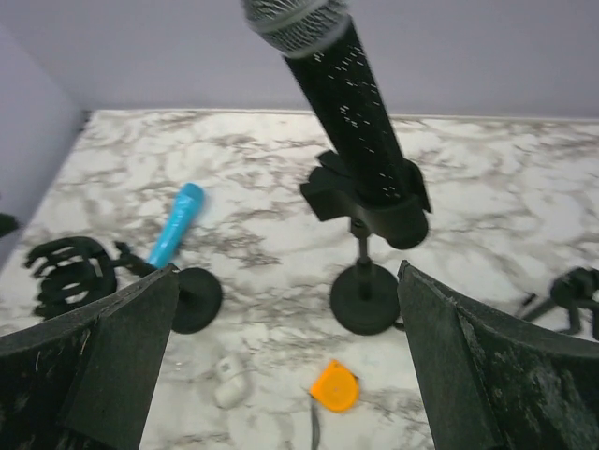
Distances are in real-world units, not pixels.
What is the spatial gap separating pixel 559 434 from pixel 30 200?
0.979 m

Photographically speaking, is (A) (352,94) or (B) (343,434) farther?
(B) (343,434)

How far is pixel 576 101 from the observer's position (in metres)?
0.620

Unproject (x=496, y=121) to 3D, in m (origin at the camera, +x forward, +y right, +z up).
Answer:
(0.667, 0.356, 0.193)

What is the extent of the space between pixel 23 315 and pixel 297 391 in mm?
516

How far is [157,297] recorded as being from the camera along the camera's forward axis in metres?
0.130

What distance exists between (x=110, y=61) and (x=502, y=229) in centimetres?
80.9

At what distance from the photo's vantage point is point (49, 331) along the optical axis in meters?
0.085

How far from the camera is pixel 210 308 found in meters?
0.584

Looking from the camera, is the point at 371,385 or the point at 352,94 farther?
the point at 371,385

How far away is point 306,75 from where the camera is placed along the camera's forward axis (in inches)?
7.37

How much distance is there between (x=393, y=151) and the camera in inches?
9.04

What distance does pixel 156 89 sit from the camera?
0.802 meters

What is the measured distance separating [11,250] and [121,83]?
0.417 metres

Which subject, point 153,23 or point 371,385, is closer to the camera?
point 371,385

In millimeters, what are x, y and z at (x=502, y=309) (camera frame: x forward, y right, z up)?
(517, 284, -117)

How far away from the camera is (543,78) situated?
0.595m

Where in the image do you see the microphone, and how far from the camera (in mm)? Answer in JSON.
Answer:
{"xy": [348, 108], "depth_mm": 200}
